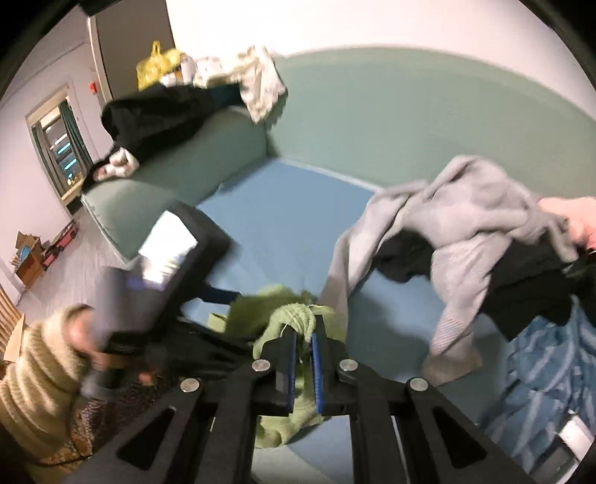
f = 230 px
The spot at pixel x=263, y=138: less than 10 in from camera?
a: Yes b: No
b: No
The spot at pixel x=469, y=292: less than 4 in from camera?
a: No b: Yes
a: No
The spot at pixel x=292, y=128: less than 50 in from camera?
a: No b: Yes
b: Yes
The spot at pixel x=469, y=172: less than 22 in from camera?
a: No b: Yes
b: Yes
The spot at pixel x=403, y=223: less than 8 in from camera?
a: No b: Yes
a: No
